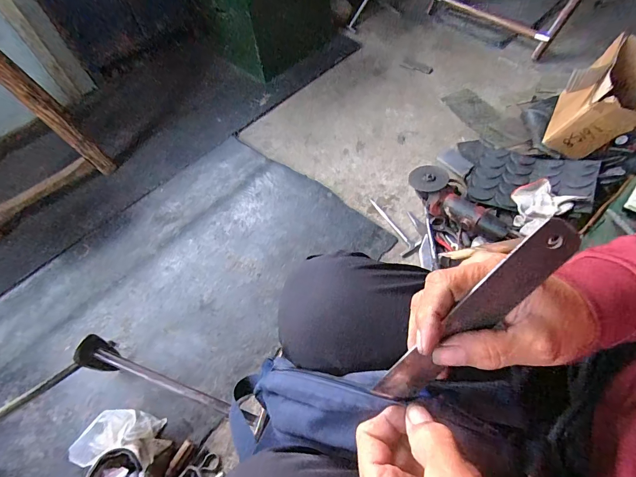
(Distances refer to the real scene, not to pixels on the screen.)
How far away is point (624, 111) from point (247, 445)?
0.922m

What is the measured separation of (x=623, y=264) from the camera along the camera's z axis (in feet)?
0.832

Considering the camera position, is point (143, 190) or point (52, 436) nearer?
point (52, 436)

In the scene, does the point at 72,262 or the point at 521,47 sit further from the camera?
the point at 521,47

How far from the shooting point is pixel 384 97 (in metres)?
1.092

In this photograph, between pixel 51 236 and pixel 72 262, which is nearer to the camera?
pixel 72 262

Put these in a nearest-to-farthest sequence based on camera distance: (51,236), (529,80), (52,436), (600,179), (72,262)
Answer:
(52,436) < (600,179) < (72,262) < (51,236) < (529,80)

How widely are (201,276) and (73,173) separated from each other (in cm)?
47.6

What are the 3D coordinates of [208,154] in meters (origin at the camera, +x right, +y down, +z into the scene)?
(-0.325, -0.247, 1.026)

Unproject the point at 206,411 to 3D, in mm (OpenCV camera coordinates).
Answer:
(-213, 331, 662)

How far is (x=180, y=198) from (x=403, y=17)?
90.4 centimetres

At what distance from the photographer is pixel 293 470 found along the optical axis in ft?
0.949

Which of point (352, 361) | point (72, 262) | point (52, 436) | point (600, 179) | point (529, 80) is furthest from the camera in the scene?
point (529, 80)

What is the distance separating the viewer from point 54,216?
943 mm

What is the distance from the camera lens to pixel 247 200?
93.7cm

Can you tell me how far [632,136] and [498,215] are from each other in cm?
34.8

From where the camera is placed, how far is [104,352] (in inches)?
24.43

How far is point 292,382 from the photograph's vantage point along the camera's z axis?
325 millimetres

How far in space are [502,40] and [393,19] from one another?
352 millimetres

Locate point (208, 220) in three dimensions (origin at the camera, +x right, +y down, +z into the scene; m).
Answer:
(-0.286, -0.046, 0.912)

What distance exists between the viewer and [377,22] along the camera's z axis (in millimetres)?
1097

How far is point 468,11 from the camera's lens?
3.762ft

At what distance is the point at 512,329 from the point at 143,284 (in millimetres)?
808
